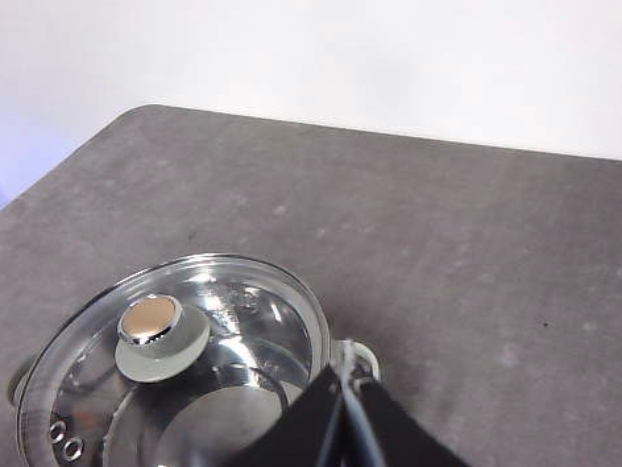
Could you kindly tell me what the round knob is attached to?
It is on the clear lid
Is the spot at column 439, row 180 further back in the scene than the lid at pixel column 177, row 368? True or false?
True
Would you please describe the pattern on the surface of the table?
Mottled grey with lighter patches
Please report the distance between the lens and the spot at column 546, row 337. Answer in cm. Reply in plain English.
56.6 cm from the camera.
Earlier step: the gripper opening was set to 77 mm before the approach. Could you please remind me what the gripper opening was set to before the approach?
The gripper opening was set to 77 mm.
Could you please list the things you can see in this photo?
I can see a pot with a glass lid, a grey tabletop, a white wall and part of a dark gripper.
